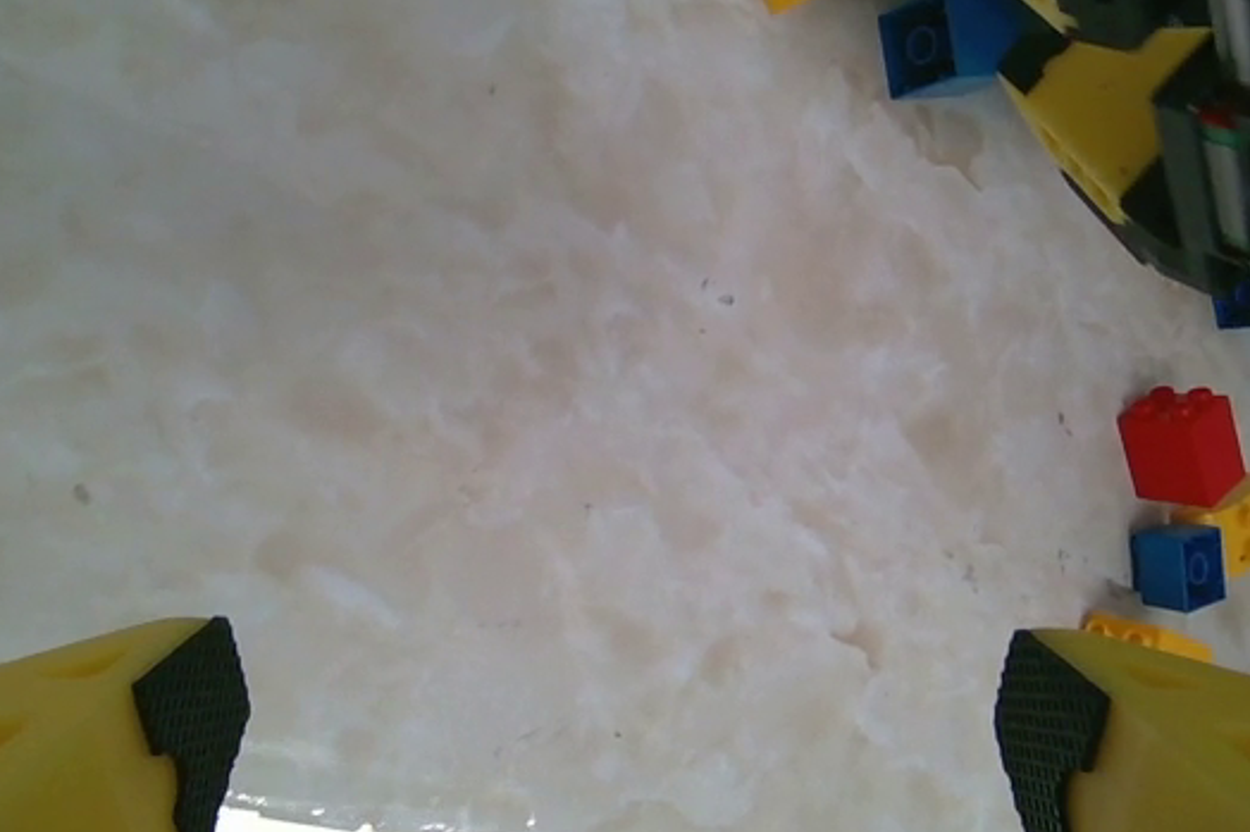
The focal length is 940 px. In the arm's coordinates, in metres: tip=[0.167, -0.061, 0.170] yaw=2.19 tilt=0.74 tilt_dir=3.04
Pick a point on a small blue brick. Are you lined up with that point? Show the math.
Small blue brick: pixel (1179, 559)
Where the gripper would land if it went straight down: (278, 505)
Error right in the image ≈ 0.356 m
Error up in the image ≈ -0.039 m
Image right, in the arm's axes = (cos(yaw), sin(yaw)) = (cos(2.19), sin(2.19)) = (-0.580, 0.814)
Image up, in the arm's axes = (-sin(yaw), cos(yaw)) = (-0.814, -0.580)
Move = error right * image right + error up * image up = 0.356 * (-0.580, 0.814) + (-0.039) * (-0.814, -0.580) = (-0.175, 0.312) m
Target = tip + move = (0.167, -0.061) + (-0.175, 0.312) = (-0.008, 0.251) m
Distance to move = sqrt((-0.175)^2 + 0.312^2) = 0.358 m
Lined up (within 0.02 m)? 0.358 >= 0.02, so no
